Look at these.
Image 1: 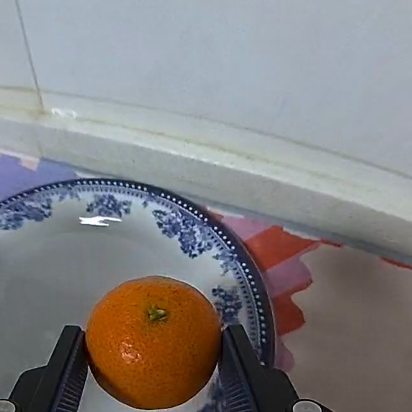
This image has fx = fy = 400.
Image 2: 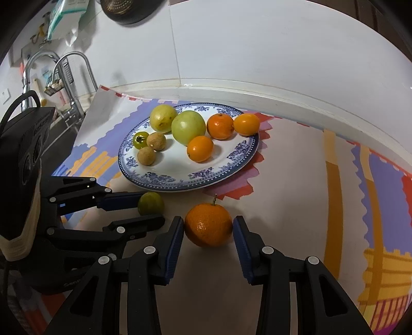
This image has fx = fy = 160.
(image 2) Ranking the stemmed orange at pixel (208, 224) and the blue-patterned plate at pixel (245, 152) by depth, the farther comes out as the blue-patterned plate.
